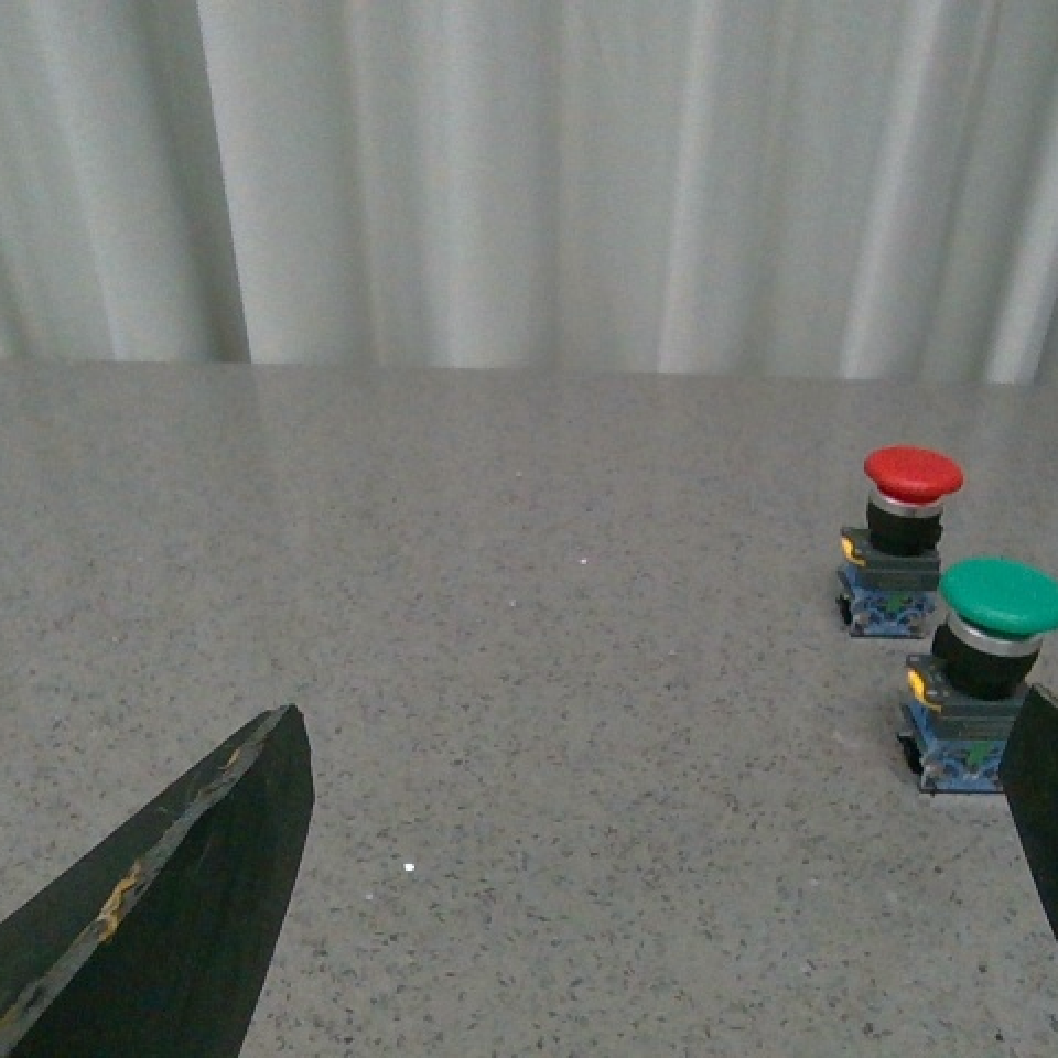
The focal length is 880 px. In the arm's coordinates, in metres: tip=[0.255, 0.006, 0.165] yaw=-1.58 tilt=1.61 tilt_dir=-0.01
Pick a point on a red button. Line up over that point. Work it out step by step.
Red button: pixel (902, 541)
Going straight down, the gripper lands: below the image
Error right in the image ≈ 0.131 m
Error up in the image ≈ 0.237 m
Image right, in the arm's axes = (cos(yaw), sin(yaw)) = (cos(-1.58), sin(-1.58)) = (-0.009, -1.000)
Image up, in the arm's axes = (-sin(yaw), cos(yaw)) = (1.000, -0.009)
Move = error right × image right + error up × image up = 0.131 × (-0.009, -1.000) + 0.237 × (1.000, -0.009) = (0.236, -0.133) m
Target = tip + move = (0.255, 0.006) + (0.236, -0.133) = (0.491, -0.127) m
Length of the move = √(0.236² + (-0.133)²) = 0.271 m
Lined up already (within 0.02 m)? 0.271 ≥ 0.02, so no
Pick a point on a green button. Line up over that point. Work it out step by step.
Green button: pixel (984, 684)
Going straight down, the gripper lands: below the image
Error right in the image ≈ 0.126 m
Error up in the image ≈ 0.144 m
Image right, in the arm's axes = (cos(yaw), sin(yaw)) = (cos(-1.58), sin(-1.58)) = (-0.009, -1.000)
Image up, in the arm's axes = (-sin(yaw), cos(yaw)) = (1.000, -0.009)
Move = error right × image right + error up × image up = 0.126 × (-0.009, -1.000) + 0.144 × (1.000, -0.009) = (0.143, -0.127) m
Target = tip + move = (0.255, 0.006) + (0.143, -0.127) = (0.398, -0.121) m
Length of the move = √(0.143² + (-0.127)²) = 0.191 m
Lined up already (within 0.02 m)? 0.191 ≥ 0.02, so no
